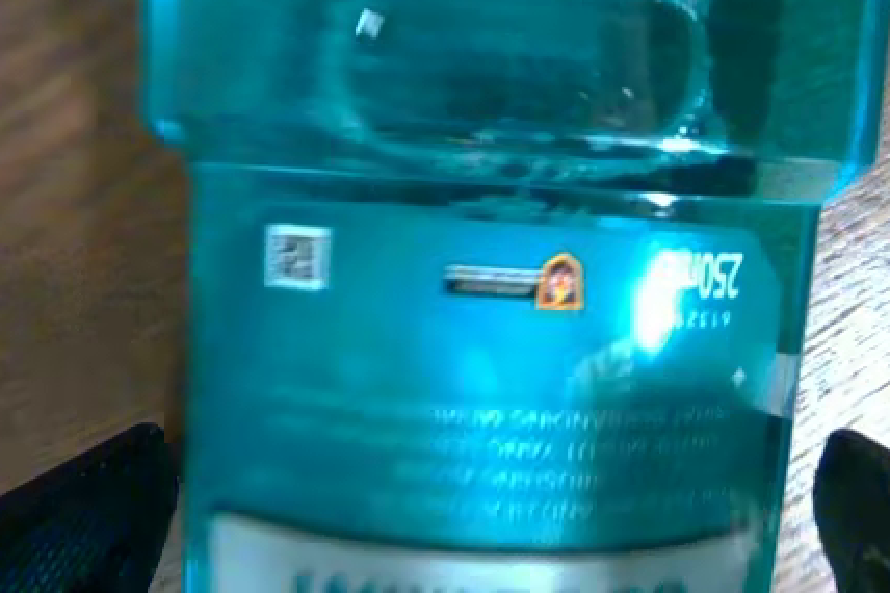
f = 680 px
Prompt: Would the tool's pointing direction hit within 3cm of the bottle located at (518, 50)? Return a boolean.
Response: false

